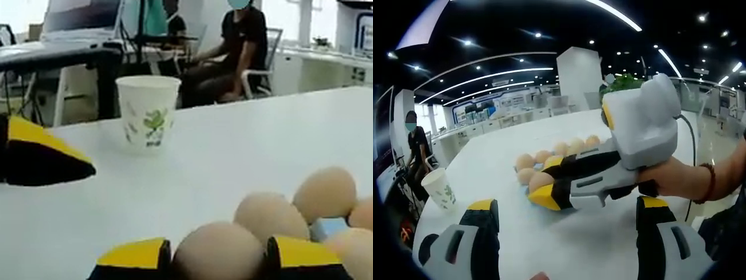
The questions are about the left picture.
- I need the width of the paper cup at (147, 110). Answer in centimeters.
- Probably around 5.9 cm.
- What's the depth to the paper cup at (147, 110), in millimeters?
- 288 mm or so.
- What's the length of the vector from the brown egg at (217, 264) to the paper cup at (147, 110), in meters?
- About 0.211 m.
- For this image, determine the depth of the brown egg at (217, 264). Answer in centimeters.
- The brown egg at (217, 264) sits about 9.8 cm away.
